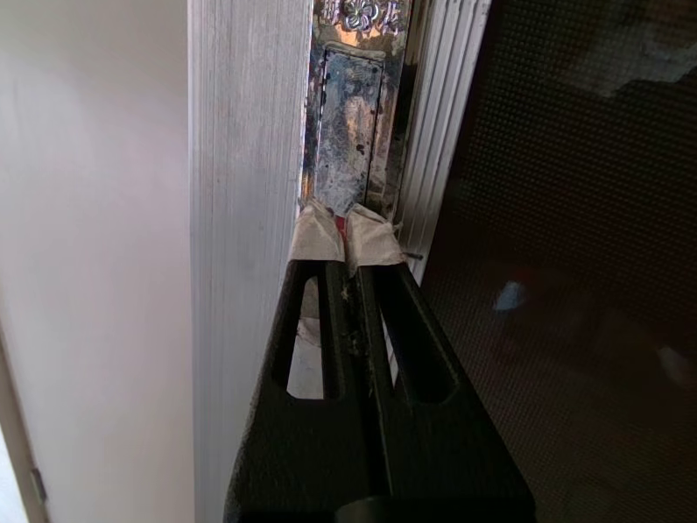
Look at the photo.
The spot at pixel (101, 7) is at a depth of 0.42 metres.
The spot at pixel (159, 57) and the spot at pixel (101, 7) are 0.07 metres apart.
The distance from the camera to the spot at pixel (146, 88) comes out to 0.43 metres.
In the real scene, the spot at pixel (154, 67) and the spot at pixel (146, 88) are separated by 0.02 metres, point to point.
